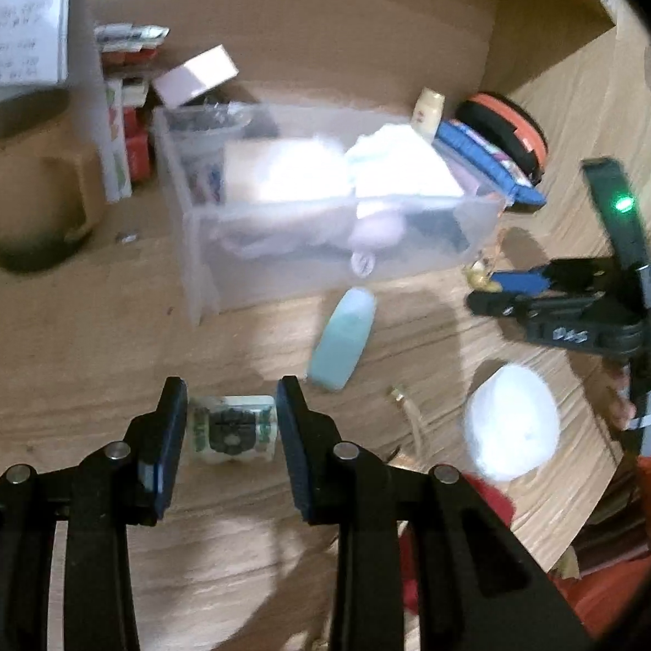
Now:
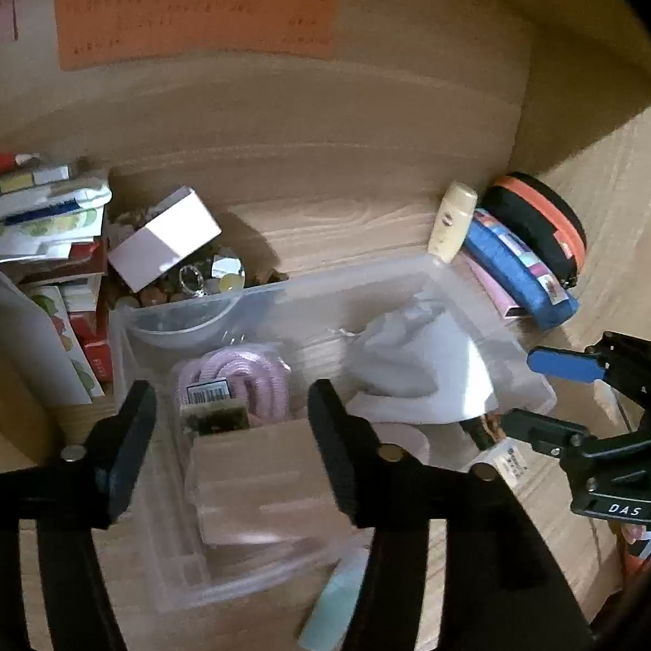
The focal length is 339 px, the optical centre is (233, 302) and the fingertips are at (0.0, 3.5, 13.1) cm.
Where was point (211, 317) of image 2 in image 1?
[228, 124]
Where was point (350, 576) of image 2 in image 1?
[358, 303]
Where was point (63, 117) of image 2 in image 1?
[125, 4]
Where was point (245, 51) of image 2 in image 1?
out of view
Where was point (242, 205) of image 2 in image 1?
[252, 81]
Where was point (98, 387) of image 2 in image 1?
[128, 186]
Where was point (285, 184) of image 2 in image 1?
[286, 69]
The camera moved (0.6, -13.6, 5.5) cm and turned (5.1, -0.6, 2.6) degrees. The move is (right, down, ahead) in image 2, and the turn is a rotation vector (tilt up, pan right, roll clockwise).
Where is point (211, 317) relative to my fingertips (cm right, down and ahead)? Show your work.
Same point in image 1: (228, 124)
Lens distortion: too large to triangulate
Estimated depth ≈ 21.8 cm
Right of the camera = (x - centre x) × depth / focal length = (211 - 233) × 21.8 / 339 = -1.4 cm
Down from the camera = (y - centre y) × depth / focal length = (317 - 302) × 21.8 / 339 = 1.0 cm
Offset = (right, down, depth) - fingertips = (-1.4, 1.0, 21.8) - (0.0, 3.5, 13.1) = (-1.4, -2.5, 8.7) cm
Between the fingers? no
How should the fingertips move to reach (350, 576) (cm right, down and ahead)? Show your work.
Same point in image 1: (358, 303)
Lens distortion: too large to triangulate
Estimated depth ≈ 13.3 cm
Right of the camera ≈ 6.5 cm
Down from the camera ≈ 15.3 cm
Offset = (right, down, depth) - fingertips = (6.5, 15.3, 13.3) - (0.0, 3.5, 13.1) = (6.5, 11.8, 0.2) cm
Between the fingers? no
